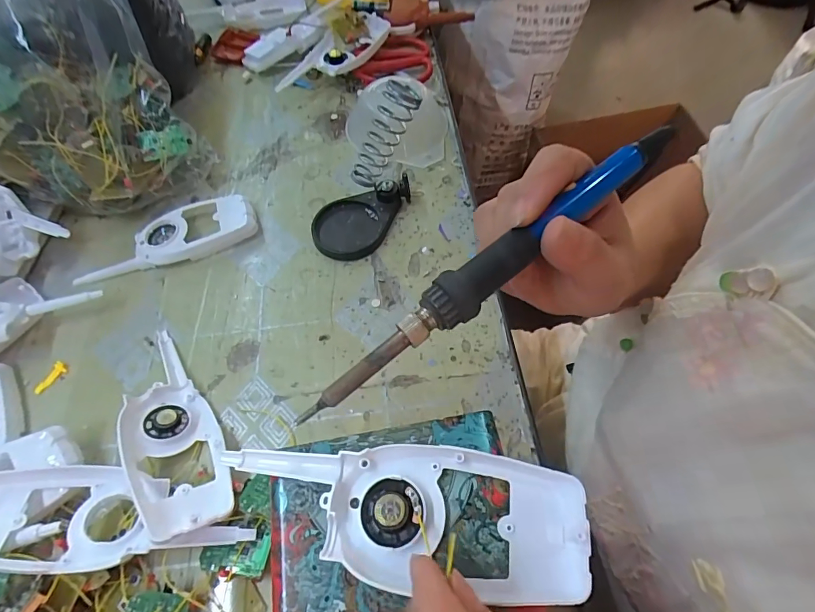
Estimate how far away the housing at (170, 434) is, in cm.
30.5
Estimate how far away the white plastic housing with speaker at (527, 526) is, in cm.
19.5
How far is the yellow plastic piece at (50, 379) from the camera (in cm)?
34.1
